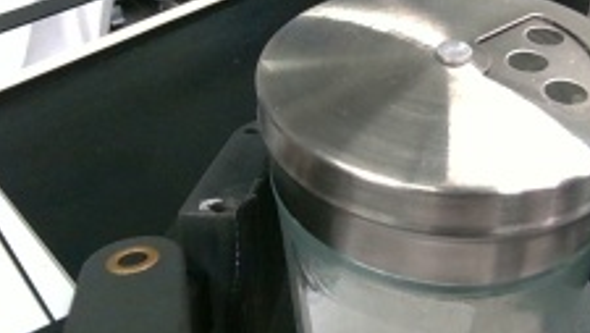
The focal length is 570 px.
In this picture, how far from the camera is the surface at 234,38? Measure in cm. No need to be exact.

28

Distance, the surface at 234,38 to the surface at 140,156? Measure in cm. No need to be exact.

9

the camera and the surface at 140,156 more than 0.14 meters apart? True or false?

True

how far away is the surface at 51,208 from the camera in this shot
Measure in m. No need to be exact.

0.21

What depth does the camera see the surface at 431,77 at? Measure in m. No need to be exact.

0.06

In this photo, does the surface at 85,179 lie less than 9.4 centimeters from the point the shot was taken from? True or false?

False

